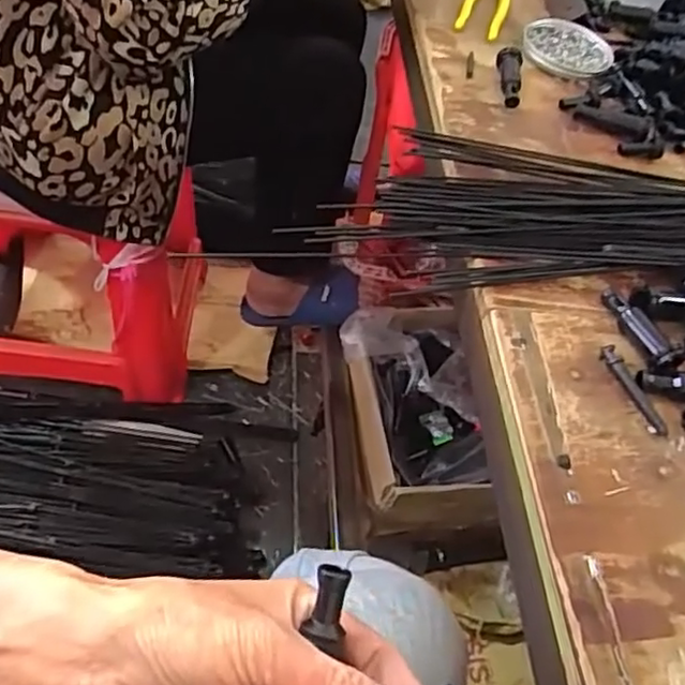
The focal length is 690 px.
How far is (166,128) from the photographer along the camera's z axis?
2.491 ft

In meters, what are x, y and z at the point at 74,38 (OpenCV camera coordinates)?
(-0.272, -0.309, 0.675)

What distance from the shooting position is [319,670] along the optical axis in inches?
9.88

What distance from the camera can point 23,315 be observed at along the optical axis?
1.154 m

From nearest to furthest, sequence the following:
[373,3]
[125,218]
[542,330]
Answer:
[542,330]
[125,218]
[373,3]

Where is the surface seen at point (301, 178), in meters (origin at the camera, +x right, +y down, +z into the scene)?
(-0.067, -0.271, 1.118)

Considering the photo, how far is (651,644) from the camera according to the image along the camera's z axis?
35.0 centimetres

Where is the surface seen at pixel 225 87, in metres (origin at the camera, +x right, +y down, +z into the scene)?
(-0.168, -0.366, 0.962)

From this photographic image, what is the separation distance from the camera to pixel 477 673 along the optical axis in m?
1.009

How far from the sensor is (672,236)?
509mm

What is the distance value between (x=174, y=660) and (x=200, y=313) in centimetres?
109.1

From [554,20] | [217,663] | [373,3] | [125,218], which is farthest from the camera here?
[373,3]

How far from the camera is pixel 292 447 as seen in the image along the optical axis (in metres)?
1.196

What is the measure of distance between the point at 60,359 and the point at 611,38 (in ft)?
2.820

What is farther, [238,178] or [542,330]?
[238,178]

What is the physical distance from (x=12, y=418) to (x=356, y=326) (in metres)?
0.541

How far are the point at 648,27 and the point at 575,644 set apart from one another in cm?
64.1

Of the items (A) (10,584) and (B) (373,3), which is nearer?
(A) (10,584)

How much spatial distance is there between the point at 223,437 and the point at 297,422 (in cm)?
13.5

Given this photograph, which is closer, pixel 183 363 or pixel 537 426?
pixel 537 426

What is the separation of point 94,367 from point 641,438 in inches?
33.44

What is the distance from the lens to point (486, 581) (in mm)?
1090

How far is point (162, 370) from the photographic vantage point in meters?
1.162
